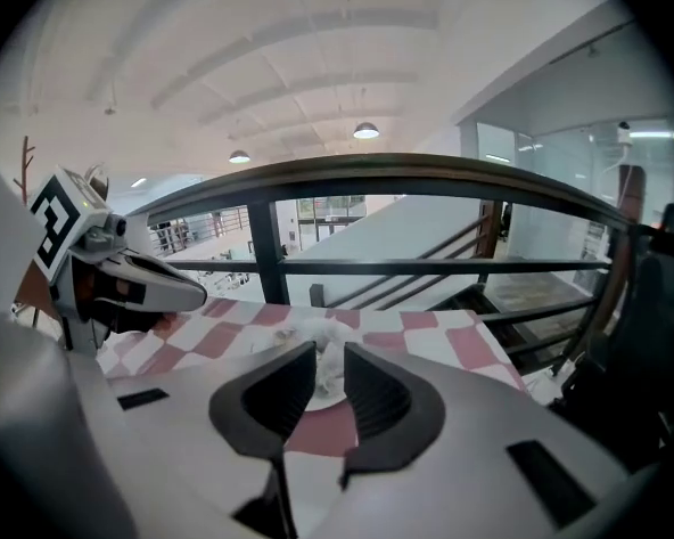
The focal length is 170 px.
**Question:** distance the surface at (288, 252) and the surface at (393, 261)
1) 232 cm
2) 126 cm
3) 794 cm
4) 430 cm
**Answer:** 3

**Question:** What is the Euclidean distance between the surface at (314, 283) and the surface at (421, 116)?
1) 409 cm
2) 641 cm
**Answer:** 1

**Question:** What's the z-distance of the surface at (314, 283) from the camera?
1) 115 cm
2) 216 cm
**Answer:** 2

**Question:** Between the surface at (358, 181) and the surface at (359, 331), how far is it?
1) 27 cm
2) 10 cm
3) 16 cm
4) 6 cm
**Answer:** 1

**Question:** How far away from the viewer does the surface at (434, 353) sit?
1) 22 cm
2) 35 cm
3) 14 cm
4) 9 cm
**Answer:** 1

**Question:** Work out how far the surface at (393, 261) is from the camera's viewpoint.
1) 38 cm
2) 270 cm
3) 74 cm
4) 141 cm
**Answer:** 1

